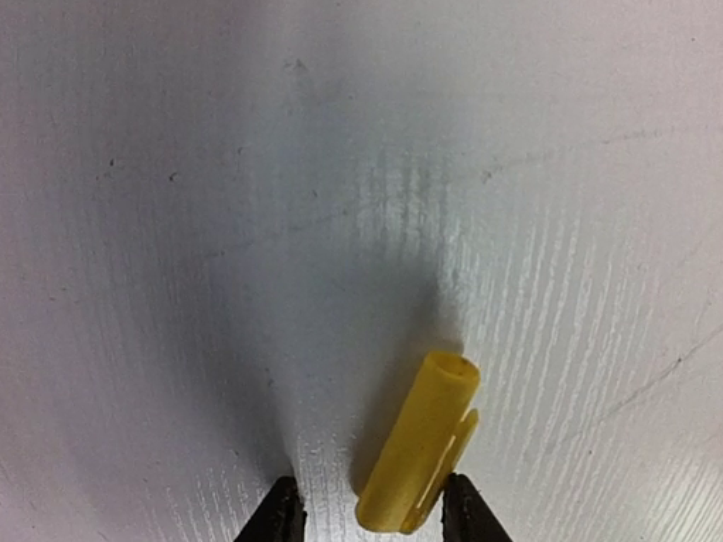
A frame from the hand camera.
<question>Say the depth of the spot at pixel x=174, y=347. In mm, please. Number only.</question>
<answer>80</answer>
<question>How far is the spot at pixel x=600, y=195 from the spot at pixel x=334, y=348 in mm? Number only.</question>
<answer>57</answer>
<question>Can you tell how far the spot at pixel x=709, y=290 is from the camera in mm? Number only.</question>
<answer>95</answer>
<question>depth from camera for the spot at pixel x=685, y=162
In mm, please. Number only.</question>
<answer>82</answer>
<question>What's the camera's distance to the spot at pixel x=675, y=324 in mm? Number only.</question>
<answer>96</answer>
<question>Along the viewing direction, how far away is the spot at pixel x=272, y=409 in mm? Number only.</question>
<answer>88</answer>
